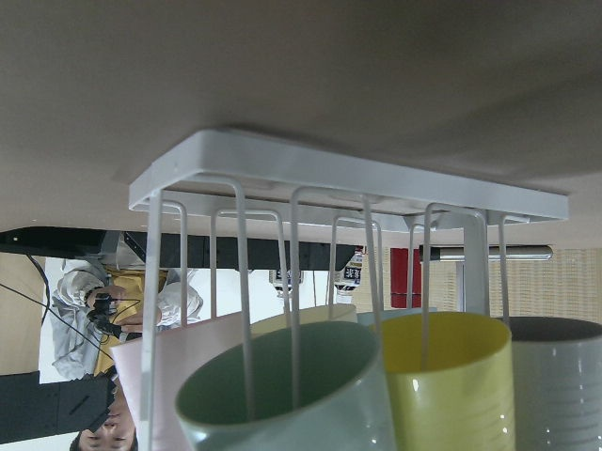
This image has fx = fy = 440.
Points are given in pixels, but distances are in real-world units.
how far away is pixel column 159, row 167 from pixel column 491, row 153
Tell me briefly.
Roughly 5.3 inches in a straight line.
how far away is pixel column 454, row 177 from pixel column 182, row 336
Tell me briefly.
Roughly 5.9 inches in a straight line.
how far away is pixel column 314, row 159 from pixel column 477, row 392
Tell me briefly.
Roughly 4.2 inches in a straight line.
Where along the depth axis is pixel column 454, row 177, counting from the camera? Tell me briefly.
Roughly 8.1 inches.
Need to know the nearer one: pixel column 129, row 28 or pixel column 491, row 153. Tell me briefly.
Pixel column 129, row 28.
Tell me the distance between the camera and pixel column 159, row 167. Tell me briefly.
7.3 inches, roughly.
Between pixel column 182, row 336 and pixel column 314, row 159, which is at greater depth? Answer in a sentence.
Pixel column 182, row 336 is more distant.
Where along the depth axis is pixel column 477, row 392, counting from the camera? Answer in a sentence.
Pixel column 477, row 392 sits about 6.5 inches away.
